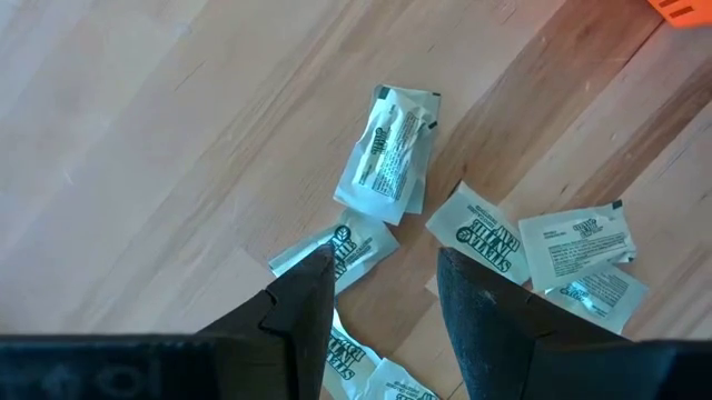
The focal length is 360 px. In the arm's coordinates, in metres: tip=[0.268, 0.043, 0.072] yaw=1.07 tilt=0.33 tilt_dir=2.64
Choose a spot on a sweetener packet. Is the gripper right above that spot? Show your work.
Sweetener packet: at (362, 240)
Where the gripper would land: (379, 238)
Error right in the image ≈ -0.008 m
Error up in the image ≈ -0.001 m
Image right, in the arm's axes = (cos(yaw), sin(yaw)) = (cos(1.07), sin(1.07)) = (0.480, 0.877)
Image up, in the arm's axes = (-sin(yaw), cos(yaw)) = (-0.877, 0.480)
Move = error right · image right + error up · image up = -0.008 · (0.480, 0.877) + (-0.001) · (-0.877, 0.480) = (-0.003, -0.007) m
Target = tip + move = (0.268, 0.043) + (-0.003, -0.007) = (0.265, 0.036) m
Length of the move = √((-0.003)² + (-0.007)²) = 0.008 m
Lined up (within 0.02 m)? 0.008 < 0.02, so yes
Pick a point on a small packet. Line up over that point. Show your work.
Small packet: at (576, 239)
Where the gripper would land: (379, 238)
Error right in the image ≈ 0.097 m
Error up in the image ≈ 0.000 m
Image right, in the arm's axes = (cos(yaw), sin(yaw)) = (cos(1.07), sin(1.07)) = (0.480, 0.877)
Image up, in the arm's axes = (-sin(yaw), cos(yaw)) = (-0.877, 0.480)
Move = error right · image right + error up · image up = 0.097 · (0.480, 0.877) + 0.000 · (-0.877, 0.480) = (0.047, 0.085) m
Target = tip + move = (0.268, 0.043) + (0.047, 0.085) = (0.315, 0.128) m
Length of the move = √(0.047² + 0.085²) = 0.097 m
Lined up before moving (within 0.02 m)? 0.097 ≥ 0.02, so no
